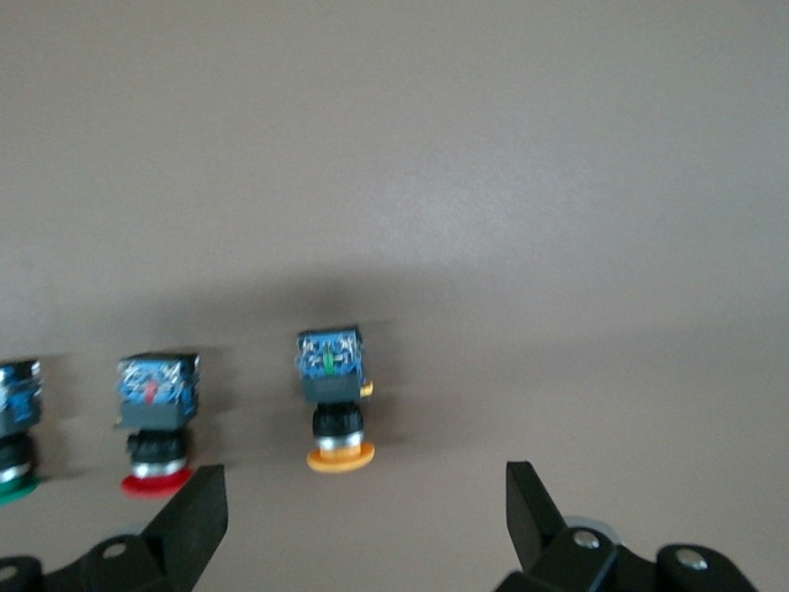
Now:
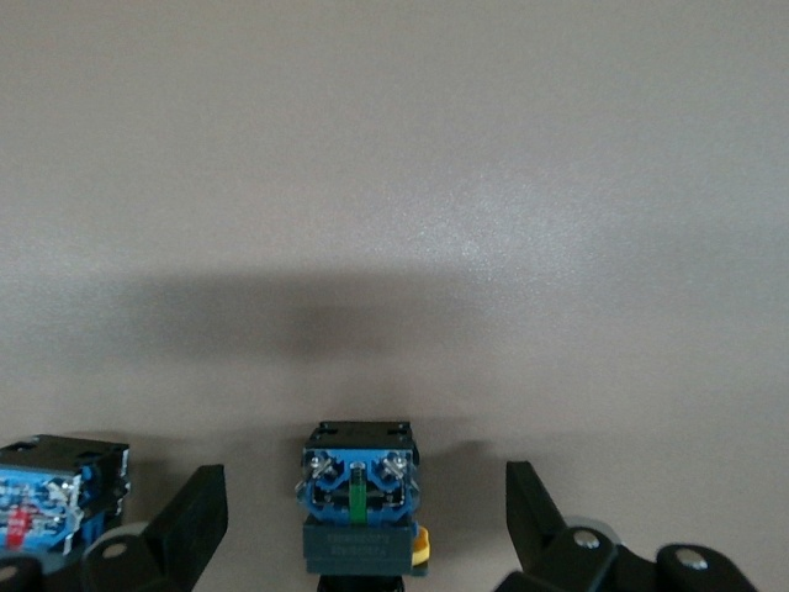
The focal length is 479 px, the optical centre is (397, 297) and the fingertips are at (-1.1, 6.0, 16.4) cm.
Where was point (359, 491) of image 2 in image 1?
[328, 357]
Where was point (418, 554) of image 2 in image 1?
[364, 390]
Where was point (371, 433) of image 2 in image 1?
[335, 330]
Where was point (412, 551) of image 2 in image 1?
[360, 388]
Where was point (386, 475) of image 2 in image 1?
[342, 349]
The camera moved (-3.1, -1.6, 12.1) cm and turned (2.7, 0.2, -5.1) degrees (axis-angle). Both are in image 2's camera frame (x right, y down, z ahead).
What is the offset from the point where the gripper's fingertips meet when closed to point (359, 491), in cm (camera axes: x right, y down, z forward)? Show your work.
Same point in image 1: (328, 357)
Lens distortion: small
Without the rotation = (328, 357) rotated by (-2.7, -0.2, 5.1) degrees = (320, 374)
Shift in y = 374 − 491 = -117 px
Pixels from centre = 374 − 297 = 77 px
Depth = (focal length × move down − pixels from centre × move ahead) / shift = (479 × (-1.6) − 77 × 12.1) / (-117) = (-766.4 − 931.7) / (-117) = -1698.1 / (-117) = 14.5 cm
Right of the camera = (x − centre x) × depth / focal length = (359 − 397) × 14.5 / 479 = -1.2 cm
Down from the camera = (y − centre y) × depth / focal length = (491 − 297) × 14.5 / 479 = 5.9 cm
Offset = (right, down, depth) − fingertips = (-1.2, 5.9, 14.5) − (-1.1, 6.0, 16.4) = (-0.1, -0.1, -1.9) cm
Is that point where the fingertips would close? yes
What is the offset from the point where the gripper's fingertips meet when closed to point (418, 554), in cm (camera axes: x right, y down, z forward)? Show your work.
Same point in image 1: (364, 390)
Lens distortion: small
Without the rotation = (364, 390) rotated by (-2.7, -0.2, 5.1) degrees = (353, 410)
Shift in y = 410 − 554 = -144 px
Pixels from centre = 410 − 297 = 113 px
Depth = (focal length × move down − pixels from centre × move ahead) / shift = (479 × (-1.6) − 113 × 12.1) / (-144) = (-766.4 − 1367.3) / (-144) = -2133.7 / (-144) = 14.8 cm
Right of the camera = (x − centre x) × depth / focal length = (418 − 397) × 14.8 / 479 = 0.6 cm
Down from the camera = (y − centre y) × depth / focal length = (554 − 297) × 14.8 / 479 = 7.9 cm
Offset = (right, down, depth) − fingertips = (0.6, 7.9, 14.8) − (-1.1, 6.0, 16.4) = (1.7, 1.9, -1.6) cm
Is that point where the fingertips would close? no
